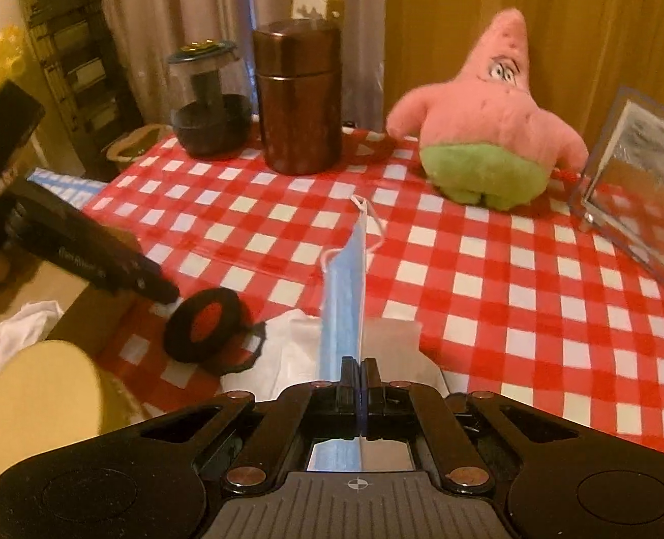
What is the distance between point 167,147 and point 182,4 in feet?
4.290

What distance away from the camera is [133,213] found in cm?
44.7

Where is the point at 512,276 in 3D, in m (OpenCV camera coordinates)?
(0.174, 0.006, 0.338)

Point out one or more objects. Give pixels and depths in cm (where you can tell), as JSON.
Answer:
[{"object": "glass jar", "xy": [211, 102]}, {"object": "checked tablecloth", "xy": [511, 290], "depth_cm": 32.6}, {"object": "brown metal canister", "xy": [300, 97], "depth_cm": 41.3}, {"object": "pink plush star", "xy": [490, 128], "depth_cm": 34.0}, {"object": "blue face mask", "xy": [343, 280]}]

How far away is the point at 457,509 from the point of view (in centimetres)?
4.6

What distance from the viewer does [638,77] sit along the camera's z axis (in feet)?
1.063

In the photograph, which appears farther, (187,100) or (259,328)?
(187,100)

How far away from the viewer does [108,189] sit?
0.489 m

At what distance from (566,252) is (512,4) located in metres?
0.314

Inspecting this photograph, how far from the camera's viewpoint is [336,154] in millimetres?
488

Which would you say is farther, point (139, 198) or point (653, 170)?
point (139, 198)

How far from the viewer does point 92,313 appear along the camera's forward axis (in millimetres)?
287

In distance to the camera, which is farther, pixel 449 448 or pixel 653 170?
pixel 653 170

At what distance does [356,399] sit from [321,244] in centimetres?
29.7

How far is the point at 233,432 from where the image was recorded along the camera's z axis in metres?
0.075

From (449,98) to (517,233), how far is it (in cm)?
16.5

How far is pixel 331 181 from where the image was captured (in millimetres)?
465

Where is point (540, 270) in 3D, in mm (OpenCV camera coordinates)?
(208, 0, 341)
